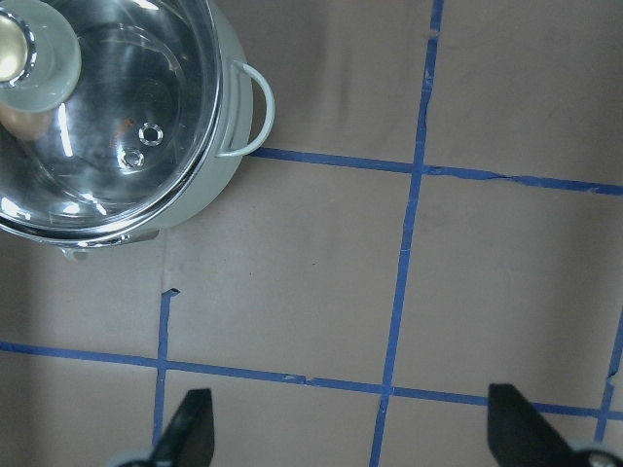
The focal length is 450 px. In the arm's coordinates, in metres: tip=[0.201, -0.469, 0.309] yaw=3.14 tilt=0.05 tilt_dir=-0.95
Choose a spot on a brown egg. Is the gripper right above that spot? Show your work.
Brown egg: pixel (26, 126)
Going straight down, the gripper lands at: (335, 268)
Gap right in the image ~ -0.267 m
Gap up in the image ~ 0.140 m
Image right, in the arm's axes = (cos(yaw), sin(yaw)) = (cos(3.14), sin(3.14)) = (-1.000, 0.002)
Image up, in the arm's axes = (-sin(yaw), cos(yaw)) = (-0.002, -1.000)
Move = gap right * image right + gap up * image up = -0.267 * (-1.000, 0.002) + 0.140 * (-0.002, -1.000) = (0.267, -0.141) m
New position = tip + move = (0.201, -0.469) + (0.267, -0.141) = (0.468, -0.610) m
Length of the move = sqrt(0.267**2 + (-0.141)**2) = 0.302 m
Lined up (within 0.02 m)? 0.302 >= 0.02, so no
